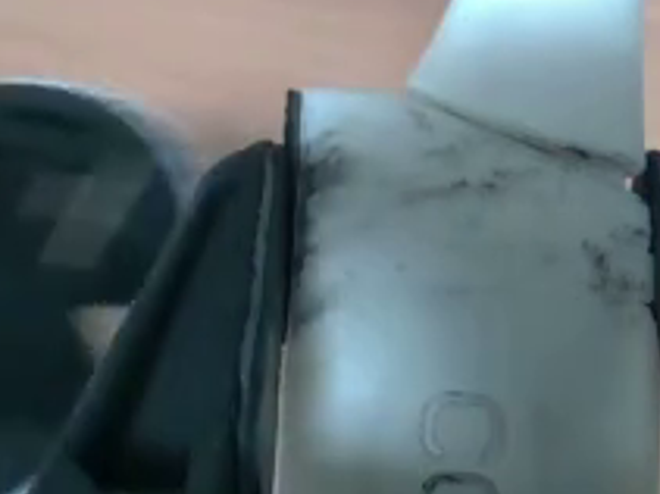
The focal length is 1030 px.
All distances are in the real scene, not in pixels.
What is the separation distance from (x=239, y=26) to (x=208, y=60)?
39 mm

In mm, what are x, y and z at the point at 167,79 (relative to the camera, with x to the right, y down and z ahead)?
(-101, -105, 645)

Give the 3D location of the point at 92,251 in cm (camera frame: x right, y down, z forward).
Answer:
(-6.6, 0.1, 29.1)

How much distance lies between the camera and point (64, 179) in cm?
30.8

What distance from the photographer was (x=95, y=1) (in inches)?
27.86

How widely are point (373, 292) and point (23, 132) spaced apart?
0.736 feet

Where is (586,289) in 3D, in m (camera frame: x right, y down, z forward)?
(0.031, 0.005, 0.122)

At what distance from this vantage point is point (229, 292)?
0.350ft

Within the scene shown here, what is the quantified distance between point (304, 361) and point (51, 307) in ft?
0.582

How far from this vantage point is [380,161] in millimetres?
126

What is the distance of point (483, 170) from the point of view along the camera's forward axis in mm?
126

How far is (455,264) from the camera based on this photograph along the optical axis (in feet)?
0.401

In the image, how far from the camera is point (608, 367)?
0.119 m

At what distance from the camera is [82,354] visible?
27.0cm

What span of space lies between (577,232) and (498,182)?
0.011 metres

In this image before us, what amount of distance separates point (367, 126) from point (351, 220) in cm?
1.2

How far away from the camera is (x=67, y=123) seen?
32.0 cm
